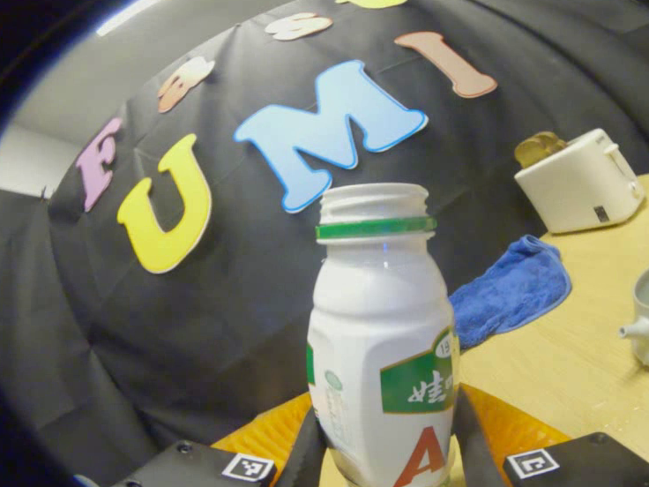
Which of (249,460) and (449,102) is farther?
(449,102)

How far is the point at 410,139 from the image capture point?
0.555 metres

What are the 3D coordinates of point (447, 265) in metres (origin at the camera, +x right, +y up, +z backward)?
(0.246, -0.050, -0.527)

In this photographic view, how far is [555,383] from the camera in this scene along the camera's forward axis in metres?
0.163

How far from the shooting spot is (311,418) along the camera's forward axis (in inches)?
3.82

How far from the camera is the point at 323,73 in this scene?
61.2cm

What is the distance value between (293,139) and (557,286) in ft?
2.005

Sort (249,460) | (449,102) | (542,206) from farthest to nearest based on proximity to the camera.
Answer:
(449,102) → (542,206) → (249,460)

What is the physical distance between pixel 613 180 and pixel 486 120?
34.1cm

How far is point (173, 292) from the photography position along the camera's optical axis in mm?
664

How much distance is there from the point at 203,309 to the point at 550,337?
2.293 ft

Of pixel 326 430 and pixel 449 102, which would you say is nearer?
pixel 326 430

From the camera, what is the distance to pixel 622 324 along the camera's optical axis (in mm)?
147

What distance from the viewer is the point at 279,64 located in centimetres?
64.5

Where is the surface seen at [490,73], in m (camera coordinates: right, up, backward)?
(0.395, 0.533, -0.522)

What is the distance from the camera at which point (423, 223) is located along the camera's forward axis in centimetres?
8.3

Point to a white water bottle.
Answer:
[384,341]
